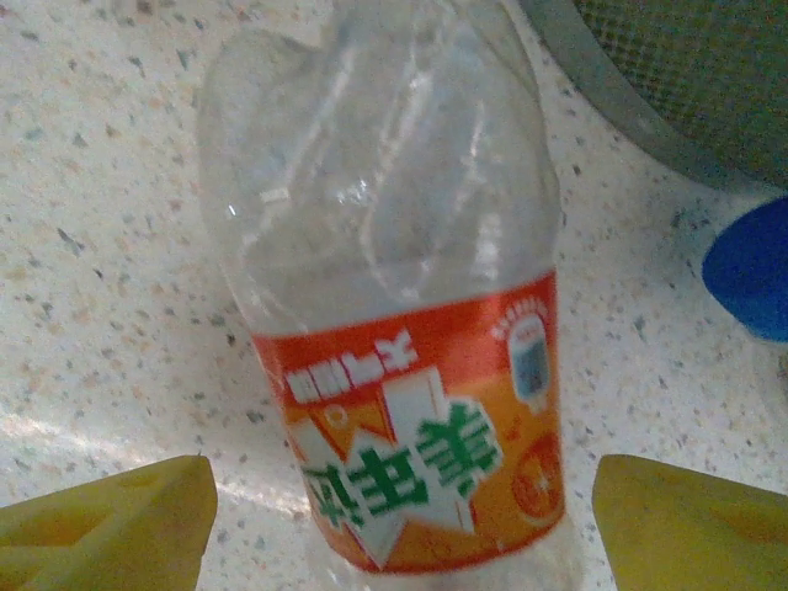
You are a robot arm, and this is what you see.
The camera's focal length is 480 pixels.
the blue cap near (751, 265) lateral displacement from the jaws - Right 79mm
shift to point the gripper at the red-orange label near (406, 406) - Right 0mm, up 28mm
viewer distance to the red-orange label near (406, 406) - 69mm
fingertip plane to the blue cap near (751, 265) - 33mm
